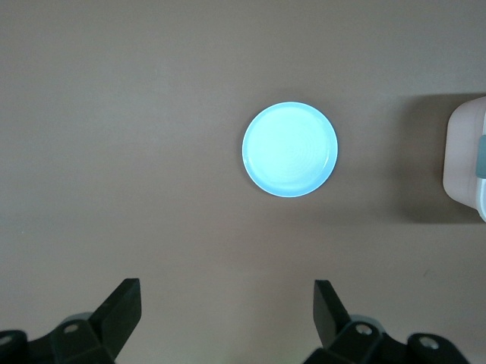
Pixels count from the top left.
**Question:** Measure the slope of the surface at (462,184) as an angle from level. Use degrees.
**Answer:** 80 deg

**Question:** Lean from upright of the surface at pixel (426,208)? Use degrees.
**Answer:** 90 deg

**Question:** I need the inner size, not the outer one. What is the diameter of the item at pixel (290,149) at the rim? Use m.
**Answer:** 0.17 m

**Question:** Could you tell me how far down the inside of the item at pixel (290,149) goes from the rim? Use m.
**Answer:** 0.01 m

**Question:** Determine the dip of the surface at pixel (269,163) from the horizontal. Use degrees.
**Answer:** 1 deg

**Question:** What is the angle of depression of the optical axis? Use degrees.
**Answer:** 81 deg

